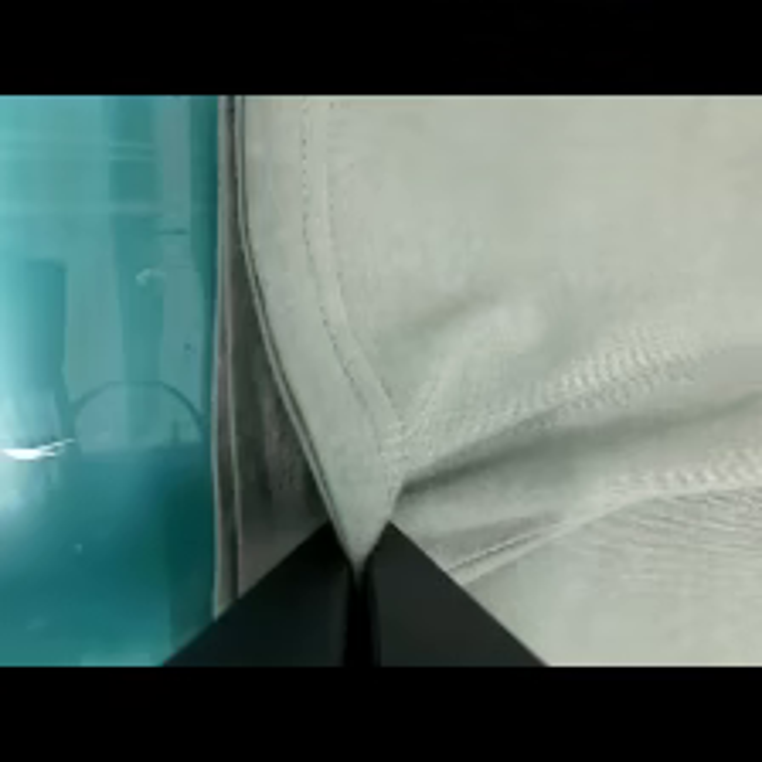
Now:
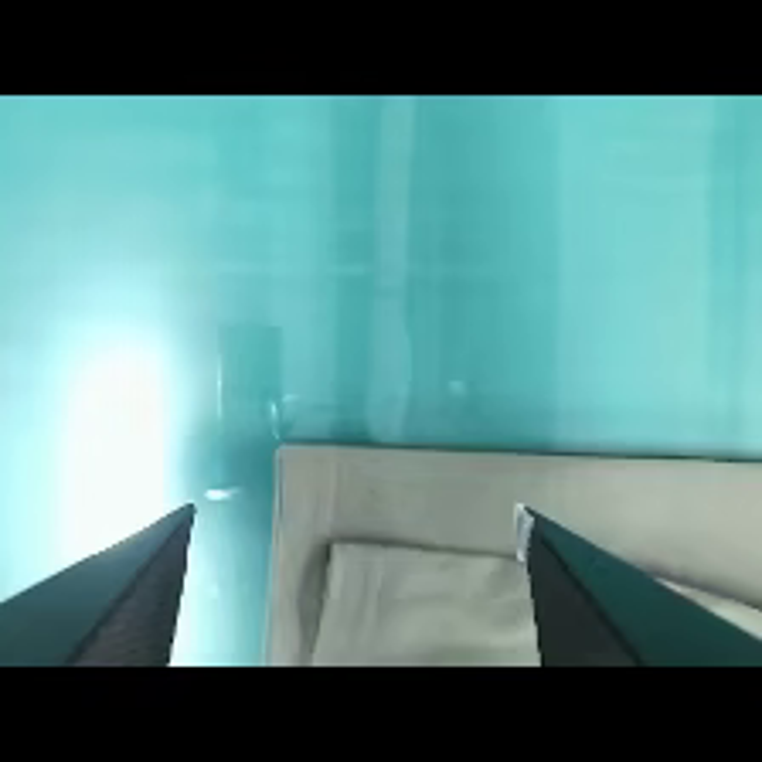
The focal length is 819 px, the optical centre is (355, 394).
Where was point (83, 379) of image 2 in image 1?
out of view
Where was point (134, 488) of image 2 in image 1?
out of view
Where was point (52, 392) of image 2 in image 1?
out of view
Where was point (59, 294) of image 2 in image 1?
out of view
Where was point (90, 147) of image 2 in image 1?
out of view
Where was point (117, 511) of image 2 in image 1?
out of view
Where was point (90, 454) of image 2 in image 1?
out of view
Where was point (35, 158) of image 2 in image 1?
out of view
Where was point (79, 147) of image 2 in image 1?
out of view
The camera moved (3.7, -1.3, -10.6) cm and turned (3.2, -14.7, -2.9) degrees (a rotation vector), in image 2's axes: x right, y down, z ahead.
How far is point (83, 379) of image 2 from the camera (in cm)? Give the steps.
In image 1: out of view, so can't triangulate
Estimated depth ≈ 28.5 cm
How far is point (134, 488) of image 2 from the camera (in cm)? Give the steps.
In image 1: out of view, so can't triangulate
Estimated depth ≈ 28.7 cm
